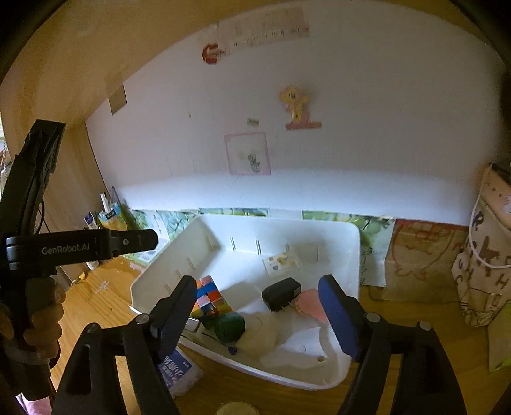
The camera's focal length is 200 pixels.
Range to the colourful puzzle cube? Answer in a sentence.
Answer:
Its depth is about 0.262 metres.
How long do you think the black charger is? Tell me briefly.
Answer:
Maybe 0.061 metres.
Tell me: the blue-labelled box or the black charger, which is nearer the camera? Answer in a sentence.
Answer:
The blue-labelled box sits closer.
